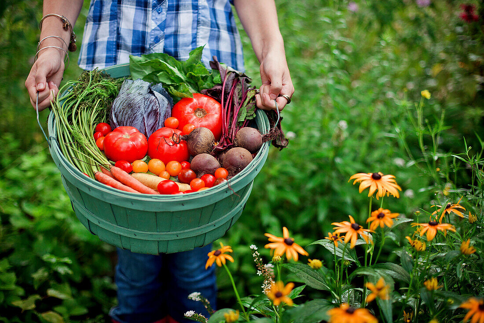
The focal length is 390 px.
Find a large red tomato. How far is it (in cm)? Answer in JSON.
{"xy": [199, 113], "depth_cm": 82.2}
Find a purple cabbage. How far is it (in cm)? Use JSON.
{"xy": [141, 106], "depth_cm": 79.3}
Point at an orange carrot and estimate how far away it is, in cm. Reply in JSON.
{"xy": [131, 181], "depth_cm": 70.0}
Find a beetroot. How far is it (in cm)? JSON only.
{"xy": [199, 141], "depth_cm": 74.4}
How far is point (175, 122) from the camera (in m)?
0.814
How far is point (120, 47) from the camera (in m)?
0.868
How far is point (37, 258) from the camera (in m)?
1.012
